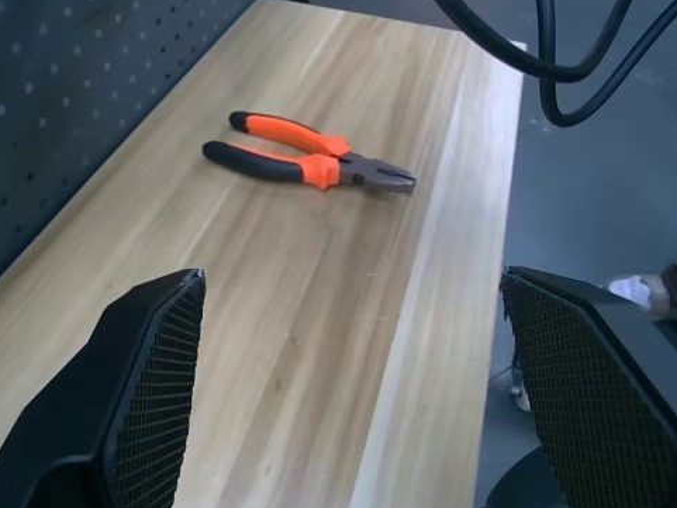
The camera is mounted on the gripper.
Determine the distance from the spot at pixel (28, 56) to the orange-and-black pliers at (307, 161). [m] around 0.181 m
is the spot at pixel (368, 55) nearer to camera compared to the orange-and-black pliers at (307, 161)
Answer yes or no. no
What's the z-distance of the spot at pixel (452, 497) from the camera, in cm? around 24.8 cm
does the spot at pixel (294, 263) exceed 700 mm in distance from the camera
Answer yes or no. no
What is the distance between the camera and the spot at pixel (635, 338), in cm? around 7.3 cm
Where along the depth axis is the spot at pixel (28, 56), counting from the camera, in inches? around 12.3 in
